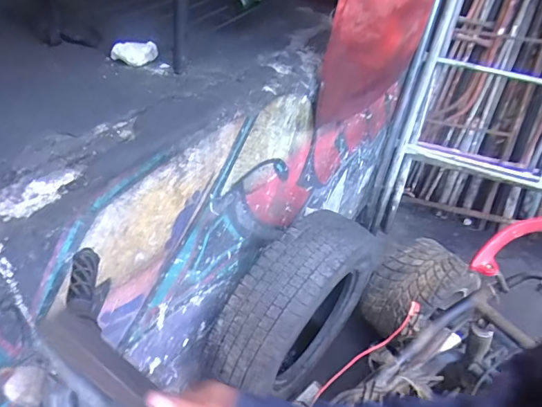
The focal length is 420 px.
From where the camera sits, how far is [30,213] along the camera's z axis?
0.593 metres

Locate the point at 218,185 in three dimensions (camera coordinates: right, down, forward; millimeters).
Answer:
(-120, -40, 965)

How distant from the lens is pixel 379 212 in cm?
238.0

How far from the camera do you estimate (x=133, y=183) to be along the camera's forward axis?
0.713 m

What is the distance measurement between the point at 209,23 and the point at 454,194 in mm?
2018

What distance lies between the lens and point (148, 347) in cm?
102.8

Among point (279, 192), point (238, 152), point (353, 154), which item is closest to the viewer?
point (238, 152)

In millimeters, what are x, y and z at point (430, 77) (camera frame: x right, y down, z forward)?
(859, -680, 2265)

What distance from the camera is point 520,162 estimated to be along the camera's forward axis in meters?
2.253

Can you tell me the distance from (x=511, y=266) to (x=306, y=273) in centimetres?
189.2

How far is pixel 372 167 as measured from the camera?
7.197 ft

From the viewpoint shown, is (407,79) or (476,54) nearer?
(407,79)

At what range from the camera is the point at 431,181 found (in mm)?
2514

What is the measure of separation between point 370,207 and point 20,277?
6.376 feet

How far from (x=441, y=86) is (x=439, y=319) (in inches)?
67.67

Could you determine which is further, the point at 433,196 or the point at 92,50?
the point at 433,196

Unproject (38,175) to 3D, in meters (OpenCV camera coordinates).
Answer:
(-0.364, -0.044, 0.657)

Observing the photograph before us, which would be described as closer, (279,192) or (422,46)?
(279,192)

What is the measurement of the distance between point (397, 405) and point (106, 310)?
1.949ft

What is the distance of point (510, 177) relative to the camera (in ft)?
7.220

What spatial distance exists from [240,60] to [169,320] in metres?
0.675

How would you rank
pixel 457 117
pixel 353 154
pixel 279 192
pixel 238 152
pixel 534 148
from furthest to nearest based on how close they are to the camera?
1. pixel 457 117
2. pixel 534 148
3. pixel 353 154
4. pixel 279 192
5. pixel 238 152

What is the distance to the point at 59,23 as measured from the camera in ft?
3.330
